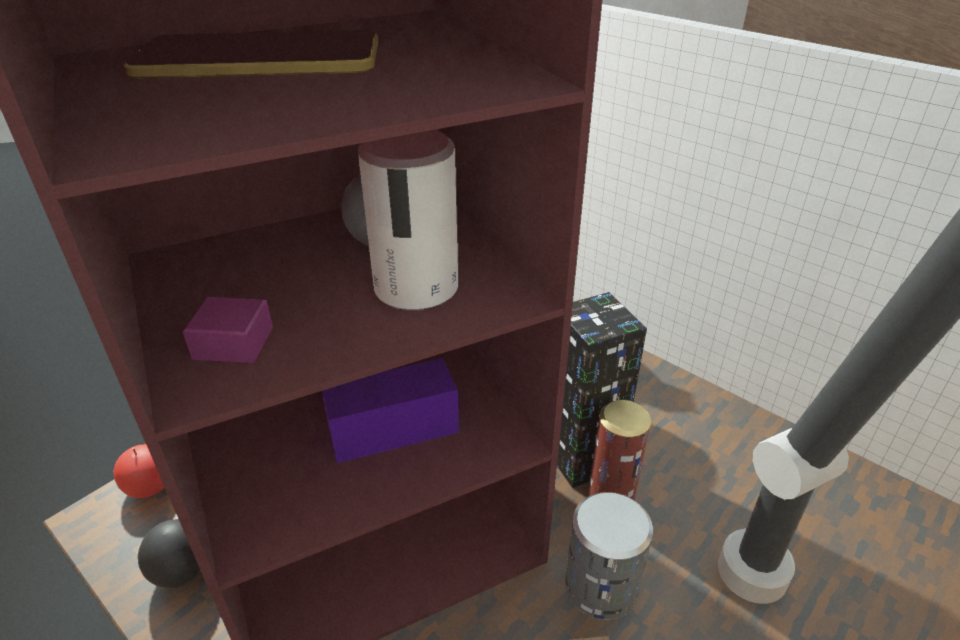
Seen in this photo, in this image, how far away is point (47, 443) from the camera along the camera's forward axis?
1.933 m

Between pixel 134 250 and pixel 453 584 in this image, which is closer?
pixel 134 250

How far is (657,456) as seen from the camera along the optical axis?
33.12 inches

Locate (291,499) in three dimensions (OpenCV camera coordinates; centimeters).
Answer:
(-16.0, 15.3, 57.9)

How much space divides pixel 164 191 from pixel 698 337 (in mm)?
680

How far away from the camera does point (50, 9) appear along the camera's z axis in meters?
0.467

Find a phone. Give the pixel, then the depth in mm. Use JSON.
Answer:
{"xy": [254, 54], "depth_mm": 454}

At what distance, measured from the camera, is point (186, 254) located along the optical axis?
0.581 meters

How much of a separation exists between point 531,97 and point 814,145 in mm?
442

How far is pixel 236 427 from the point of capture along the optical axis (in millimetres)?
646

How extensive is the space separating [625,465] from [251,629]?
1.334 ft

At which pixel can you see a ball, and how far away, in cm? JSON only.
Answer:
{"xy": [167, 556], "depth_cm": 66.4}

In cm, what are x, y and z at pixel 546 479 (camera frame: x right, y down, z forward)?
(6.3, 15.1, 64.5)

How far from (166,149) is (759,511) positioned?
58.2 cm

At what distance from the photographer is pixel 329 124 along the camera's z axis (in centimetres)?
37.6

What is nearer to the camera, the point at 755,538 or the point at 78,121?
the point at 78,121

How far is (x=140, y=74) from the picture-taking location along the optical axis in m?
0.437

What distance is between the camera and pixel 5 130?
11.916ft

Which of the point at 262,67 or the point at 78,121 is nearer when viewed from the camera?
the point at 78,121
